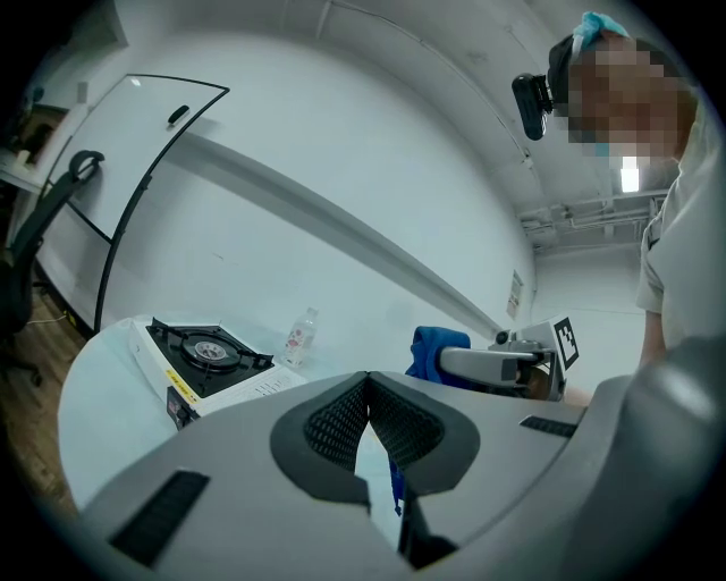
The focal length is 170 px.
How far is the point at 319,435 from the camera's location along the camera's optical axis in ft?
0.20

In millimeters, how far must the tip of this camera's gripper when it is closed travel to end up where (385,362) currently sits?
1136

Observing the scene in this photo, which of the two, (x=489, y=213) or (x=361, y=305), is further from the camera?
(x=489, y=213)

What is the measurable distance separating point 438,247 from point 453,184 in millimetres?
610

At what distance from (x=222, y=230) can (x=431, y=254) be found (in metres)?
1.24

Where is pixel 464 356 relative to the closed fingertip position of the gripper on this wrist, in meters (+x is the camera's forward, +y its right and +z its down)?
(0.018, 0.078, 0.005)

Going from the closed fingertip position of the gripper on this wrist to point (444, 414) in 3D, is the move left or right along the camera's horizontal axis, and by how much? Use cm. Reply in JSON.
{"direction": "right", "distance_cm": 2.5}

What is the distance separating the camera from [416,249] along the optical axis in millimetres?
1023

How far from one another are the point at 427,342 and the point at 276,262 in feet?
2.94

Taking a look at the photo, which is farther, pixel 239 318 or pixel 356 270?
pixel 356 270

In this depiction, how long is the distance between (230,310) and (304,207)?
0.69 m

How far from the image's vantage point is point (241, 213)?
29.81 inches

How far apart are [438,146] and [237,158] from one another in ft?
4.75

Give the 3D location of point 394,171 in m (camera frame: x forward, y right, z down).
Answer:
(0.943, 0.192, -0.734)

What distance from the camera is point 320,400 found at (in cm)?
7.2

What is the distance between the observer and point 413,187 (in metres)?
1.00

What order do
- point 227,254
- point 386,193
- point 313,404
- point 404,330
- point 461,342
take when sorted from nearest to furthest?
point 313,404
point 461,342
point 227,254
point 386,193
point 404,330

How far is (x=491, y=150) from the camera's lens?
4.107 feet

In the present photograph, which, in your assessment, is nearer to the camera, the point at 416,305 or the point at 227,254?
the point at 227,254

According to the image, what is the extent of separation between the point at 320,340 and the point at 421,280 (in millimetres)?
818

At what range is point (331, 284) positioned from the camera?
97.4cm

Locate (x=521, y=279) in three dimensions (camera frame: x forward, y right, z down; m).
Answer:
(1.779, 2.069, -0.121)

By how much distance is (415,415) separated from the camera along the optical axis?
0.220 ft

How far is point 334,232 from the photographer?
3.163 feet

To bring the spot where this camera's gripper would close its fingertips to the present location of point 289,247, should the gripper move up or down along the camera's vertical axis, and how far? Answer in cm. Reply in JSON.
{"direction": "up", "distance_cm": 27.6}

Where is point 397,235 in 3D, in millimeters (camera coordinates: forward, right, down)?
(961, 198, -312)

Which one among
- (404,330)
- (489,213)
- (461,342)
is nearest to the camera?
(461,342)
